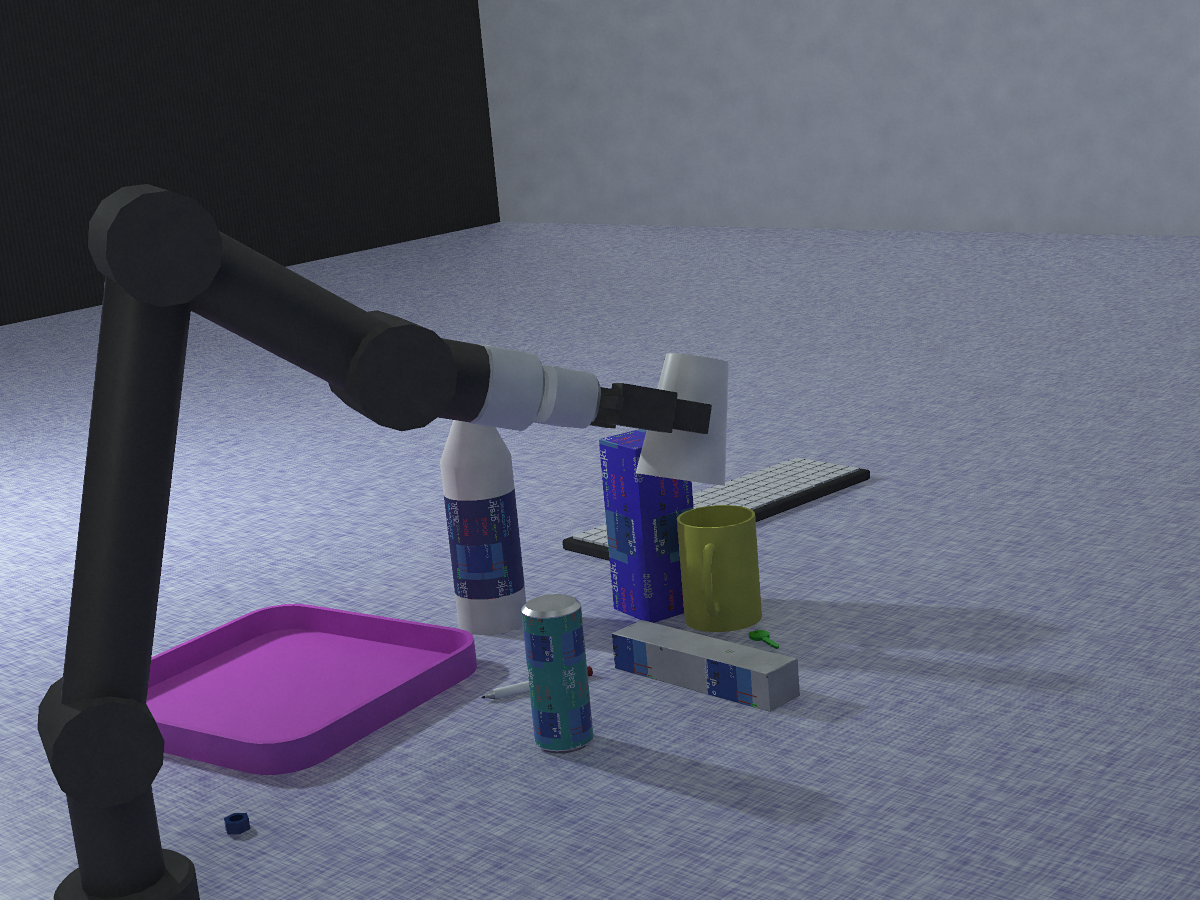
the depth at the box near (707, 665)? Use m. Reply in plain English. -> Along the camera's viewing axis, the box near (707, 665) is 1.63 m out.
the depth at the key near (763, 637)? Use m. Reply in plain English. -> Along the camera's viewing axis, the key near (763, 637) is 1.76 m out.
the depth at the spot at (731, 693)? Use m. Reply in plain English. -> Along the camera's viewing axis, the spot at (731, 693) is 1.62 m out.
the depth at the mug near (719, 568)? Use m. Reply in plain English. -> Along the camera's viewing axis, the mug near (719, 568) is 1.78 m out.
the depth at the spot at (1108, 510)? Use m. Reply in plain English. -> Along the camera's viewing axis, the spot at (1108, 510) is 2.08 m out.
